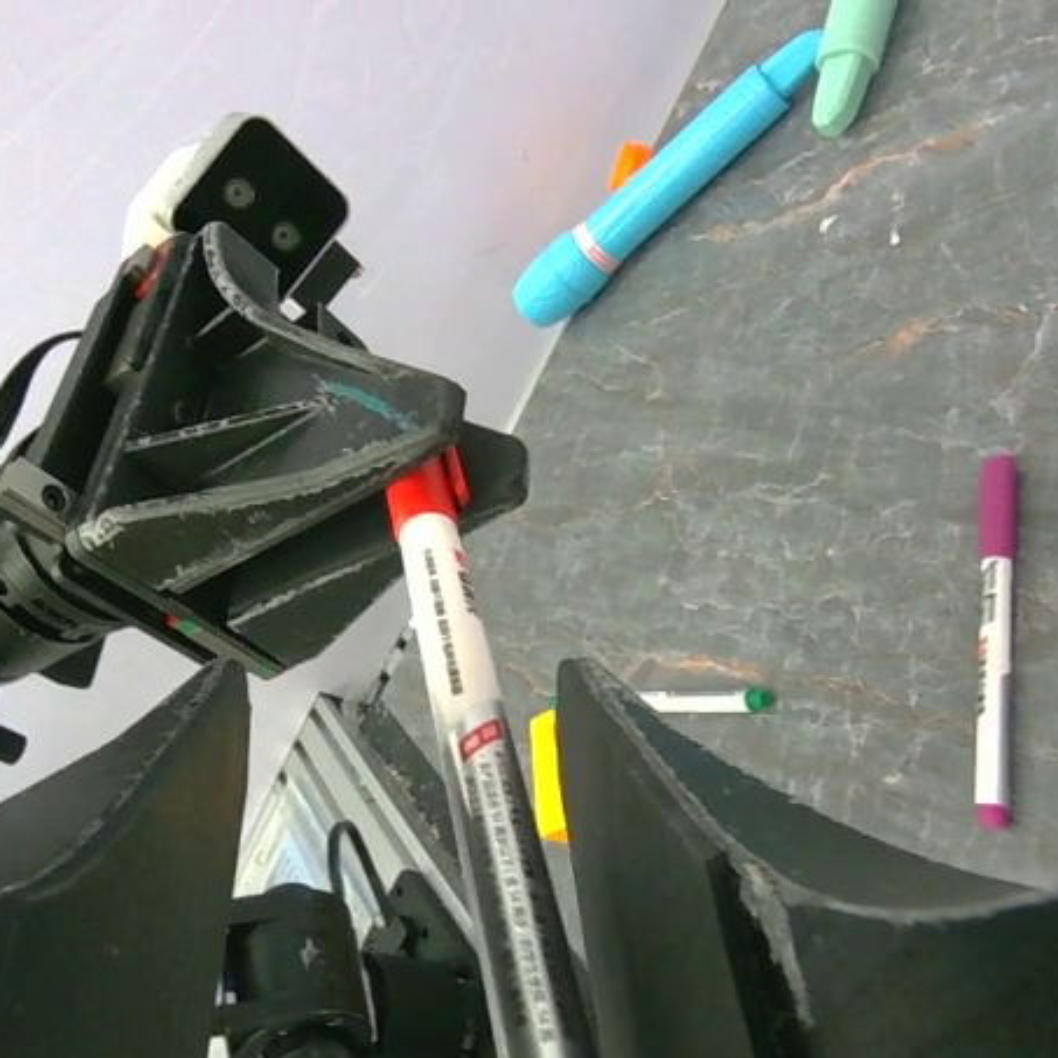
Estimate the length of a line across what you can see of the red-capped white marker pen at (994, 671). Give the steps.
Real size ≈ 14.1 cm
Edge pixels: (992, 828), (999, 456)
Size in the image = sqrt((999 - 992)^2 + (828 - 456)^2) = 372 px
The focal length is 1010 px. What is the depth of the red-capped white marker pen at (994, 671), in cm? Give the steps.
Depth = focal length * real size / size in the image = 1010 * 14.1 / 372 = 38.3 cm
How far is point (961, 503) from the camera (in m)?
0.406
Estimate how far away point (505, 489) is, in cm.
18.7
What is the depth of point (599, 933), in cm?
10.8
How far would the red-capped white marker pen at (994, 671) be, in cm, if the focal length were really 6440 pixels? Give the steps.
Depth = focal length * real size / size in the image = 6440 * 14.1 / 372 = 244.1 cm
